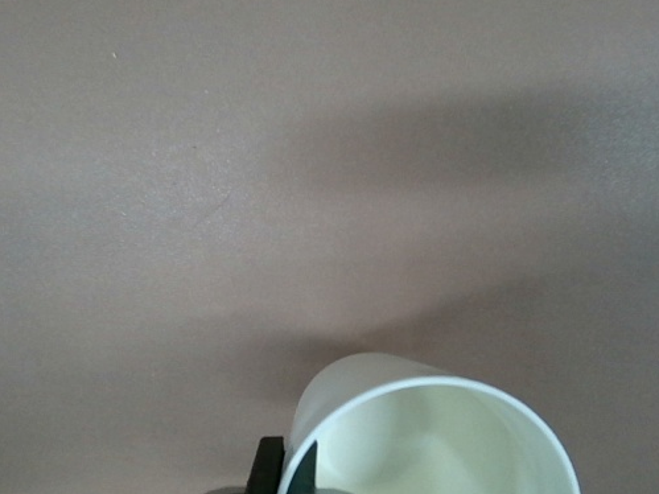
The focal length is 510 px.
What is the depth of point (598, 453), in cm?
22.6
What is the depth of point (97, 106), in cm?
20.9
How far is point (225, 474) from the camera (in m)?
0.241
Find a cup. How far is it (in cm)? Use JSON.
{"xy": [412, 435], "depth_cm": 21.4}
